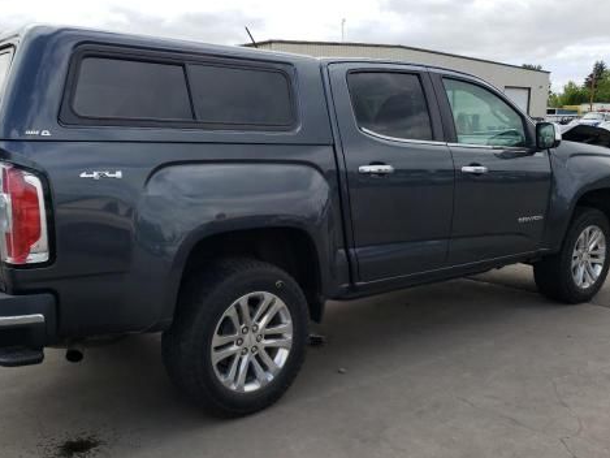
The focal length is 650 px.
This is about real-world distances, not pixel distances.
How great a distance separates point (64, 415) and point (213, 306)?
46.0 inches

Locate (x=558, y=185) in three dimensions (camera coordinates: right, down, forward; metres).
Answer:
(2.04, -0.35, 5.39)

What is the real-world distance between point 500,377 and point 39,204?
299 cm

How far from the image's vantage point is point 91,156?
287cm

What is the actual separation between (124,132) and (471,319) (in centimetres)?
354

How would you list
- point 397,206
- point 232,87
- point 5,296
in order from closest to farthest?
point 5,296 < point 232,87 < point 397,206

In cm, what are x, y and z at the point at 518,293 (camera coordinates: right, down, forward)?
(202, 61, 631)

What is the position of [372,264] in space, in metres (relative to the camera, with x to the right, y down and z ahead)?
(0.42, 0.23, 4.14)

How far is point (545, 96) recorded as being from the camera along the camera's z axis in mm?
48619

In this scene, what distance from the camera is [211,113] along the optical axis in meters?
3.39

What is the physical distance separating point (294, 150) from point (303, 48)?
78.8ft

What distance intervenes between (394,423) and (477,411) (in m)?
0.51

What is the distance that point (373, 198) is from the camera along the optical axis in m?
4.08

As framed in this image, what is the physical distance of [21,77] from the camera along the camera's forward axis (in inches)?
111

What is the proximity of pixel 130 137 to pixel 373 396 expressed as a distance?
2.10m

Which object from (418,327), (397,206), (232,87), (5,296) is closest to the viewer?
(5,296)

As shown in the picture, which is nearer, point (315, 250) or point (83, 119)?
point (83, 119)

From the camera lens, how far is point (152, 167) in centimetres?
304

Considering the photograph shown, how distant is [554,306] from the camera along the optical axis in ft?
19.1

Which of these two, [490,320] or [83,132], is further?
[490,320]

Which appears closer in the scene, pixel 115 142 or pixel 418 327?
pixel 115 142

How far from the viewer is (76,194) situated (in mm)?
2822

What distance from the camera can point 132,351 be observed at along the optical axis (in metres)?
4.63
